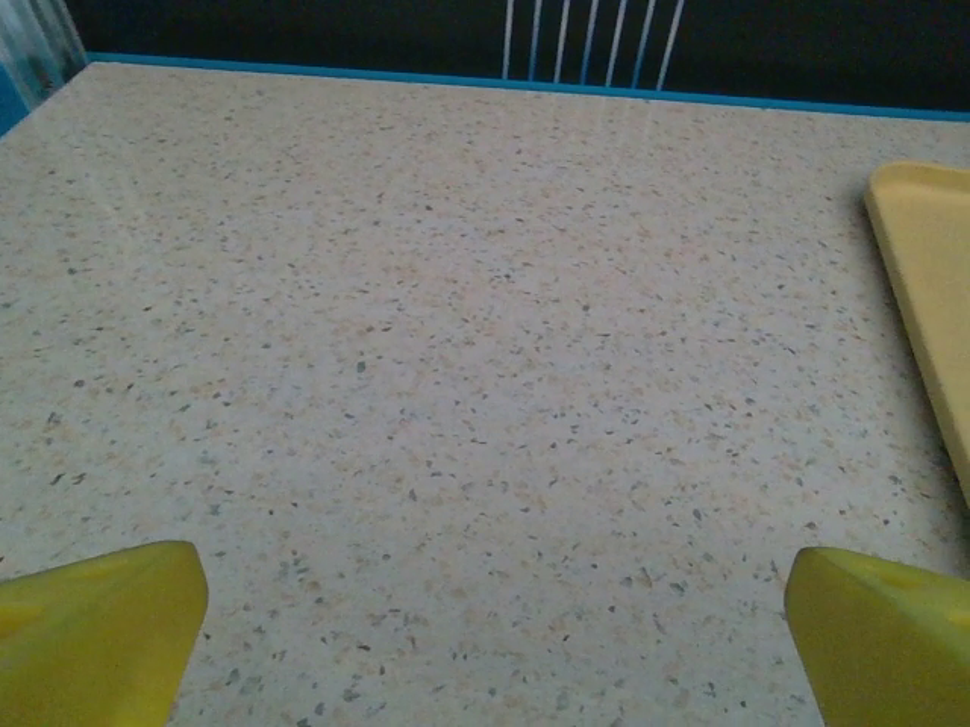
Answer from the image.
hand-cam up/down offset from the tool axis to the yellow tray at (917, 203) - Up 0.007 m.
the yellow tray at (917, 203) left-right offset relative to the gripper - Right 0.224 m.
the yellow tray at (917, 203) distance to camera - 0.310 m.
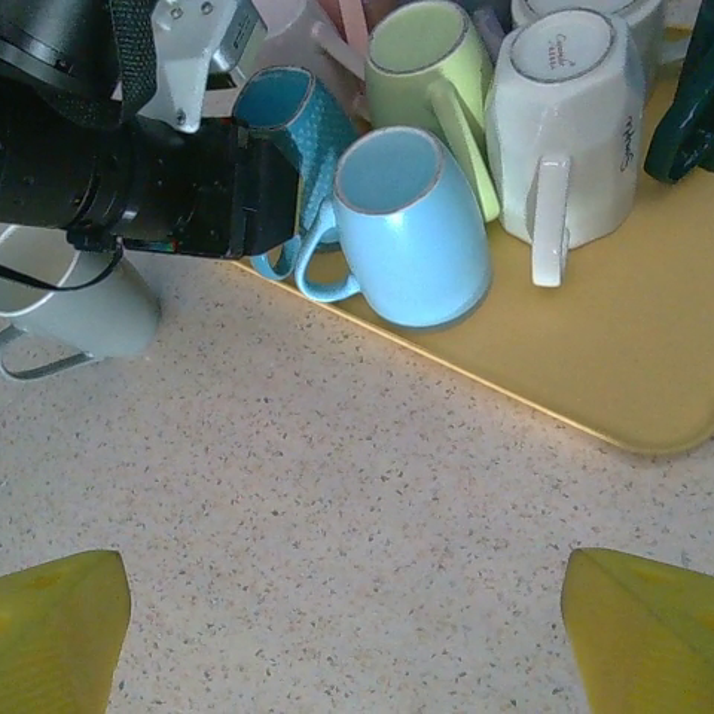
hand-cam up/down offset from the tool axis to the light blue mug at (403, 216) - Up 0.012 m.
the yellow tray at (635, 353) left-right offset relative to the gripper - Right 0.160 m.
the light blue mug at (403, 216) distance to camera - 0.277 m.
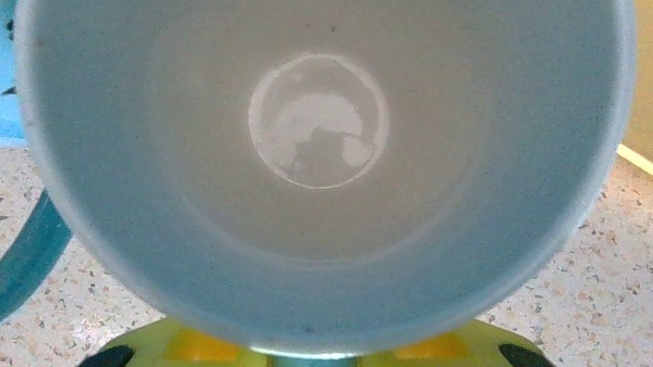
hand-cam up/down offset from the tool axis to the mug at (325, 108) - Up 0.018 m.
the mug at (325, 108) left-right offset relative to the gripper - Right 0.005 m.
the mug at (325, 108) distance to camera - 0.148 m.
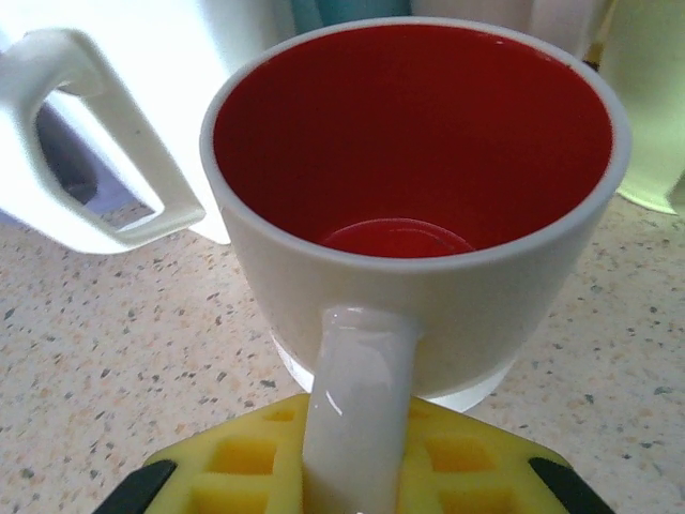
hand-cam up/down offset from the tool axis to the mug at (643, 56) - Up 0.072 m.
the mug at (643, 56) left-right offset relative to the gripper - Right 0.087 m.
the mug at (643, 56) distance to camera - 0.123 m.
